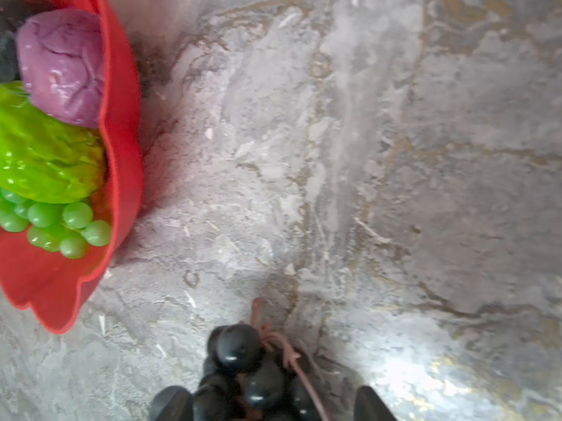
horizontal and vertical fingertip correction for the bumpy lime-green fruit at <40, 155> ... 14.8 cm to the left / 4.7 cm up
forward distance from the fingertips along the gripper's pointing direction to the bumpy lime-green fruit at <40, 155> ... 12.4 cm
jaw tip to the fruit bowl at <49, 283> distance ... 23.5 cm
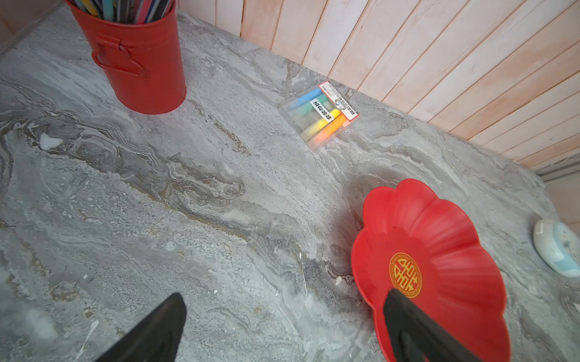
forward distance from the fingertips along the gripper's pointing direction to the gold emblem ... 15.8 cm
jaw tip to the red petal-rimmed fruit bowl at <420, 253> distance ... 32.0 cm
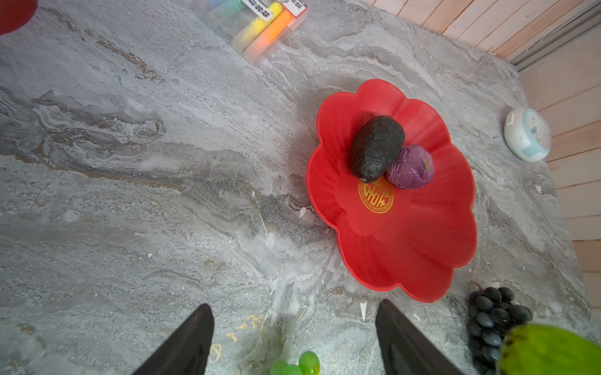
forward distance from the fingertips along the gripper's pointing direction to the gold emblem ... 19.7 cm
jaw tip to the bumpy lime-green fruit at <539, 349> distance ... 17.9 cm
